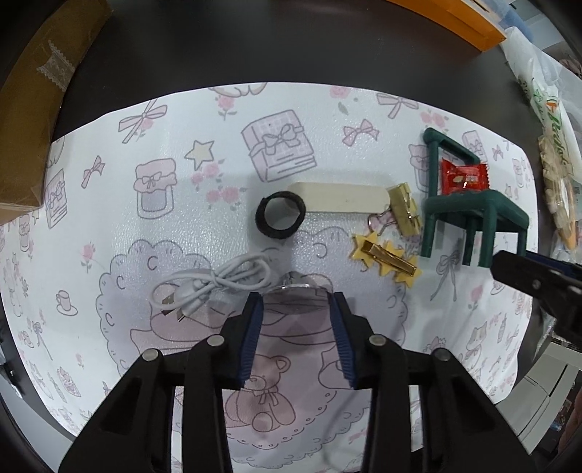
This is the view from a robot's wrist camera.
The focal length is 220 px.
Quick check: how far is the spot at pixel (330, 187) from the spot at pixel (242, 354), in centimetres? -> 9.2
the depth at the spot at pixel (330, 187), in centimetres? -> 11.9
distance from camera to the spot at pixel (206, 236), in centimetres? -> 11.7
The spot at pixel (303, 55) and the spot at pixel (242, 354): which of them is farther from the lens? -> spot at pixel (303, 55)
